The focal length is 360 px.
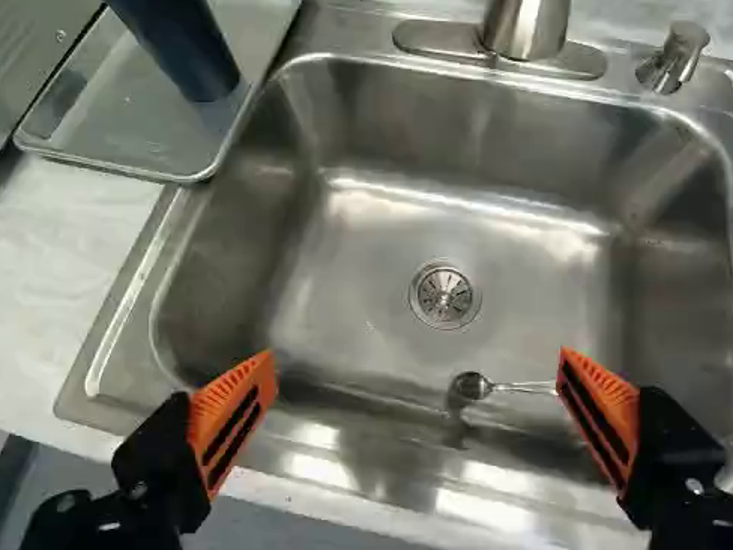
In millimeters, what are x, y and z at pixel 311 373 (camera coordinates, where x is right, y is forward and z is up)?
(-77, 534, -143)

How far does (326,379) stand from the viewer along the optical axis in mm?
530

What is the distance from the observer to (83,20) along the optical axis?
17.99 inches

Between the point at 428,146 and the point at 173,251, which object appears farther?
the point at 428,146

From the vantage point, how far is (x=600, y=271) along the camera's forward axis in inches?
20.18

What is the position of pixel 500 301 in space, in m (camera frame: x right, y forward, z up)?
(0.210, 0.541, -0.042)

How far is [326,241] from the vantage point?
59.5 centimetres

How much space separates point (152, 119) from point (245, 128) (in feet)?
0.357

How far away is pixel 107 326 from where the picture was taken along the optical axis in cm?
36.1

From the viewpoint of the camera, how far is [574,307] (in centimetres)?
51.4

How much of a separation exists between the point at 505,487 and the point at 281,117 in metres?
0.478

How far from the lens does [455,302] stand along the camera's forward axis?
554 mm

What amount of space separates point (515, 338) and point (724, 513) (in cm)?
44.7

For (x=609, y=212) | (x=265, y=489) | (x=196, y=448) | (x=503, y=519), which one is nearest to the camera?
(x=196, y=448)

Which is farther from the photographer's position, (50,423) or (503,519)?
(50,423)

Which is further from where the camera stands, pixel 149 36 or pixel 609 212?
pixel 609 212

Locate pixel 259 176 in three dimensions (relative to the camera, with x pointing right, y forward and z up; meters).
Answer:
(-0.132, 0.472, 0.123)

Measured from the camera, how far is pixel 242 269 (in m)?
0.480

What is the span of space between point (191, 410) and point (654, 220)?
0.551m

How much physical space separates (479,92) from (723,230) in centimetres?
31.1

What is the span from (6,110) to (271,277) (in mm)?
320

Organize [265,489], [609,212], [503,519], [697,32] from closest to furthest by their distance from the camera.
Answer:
[503,519]
[265,489]
[697,32]
[609,212]

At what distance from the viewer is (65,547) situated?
10.0cm
